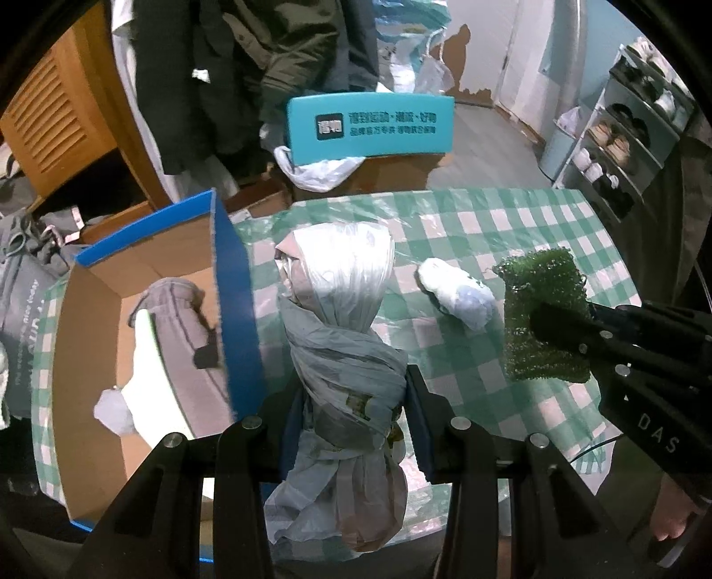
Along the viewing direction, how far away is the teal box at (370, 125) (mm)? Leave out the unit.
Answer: 440
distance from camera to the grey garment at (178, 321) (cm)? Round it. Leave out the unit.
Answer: 23
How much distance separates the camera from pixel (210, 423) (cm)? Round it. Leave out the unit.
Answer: 20
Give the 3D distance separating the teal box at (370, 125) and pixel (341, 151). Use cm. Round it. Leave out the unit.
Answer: 8
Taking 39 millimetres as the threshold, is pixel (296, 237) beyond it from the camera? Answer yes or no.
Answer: yes
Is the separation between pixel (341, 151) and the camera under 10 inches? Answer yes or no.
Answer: no
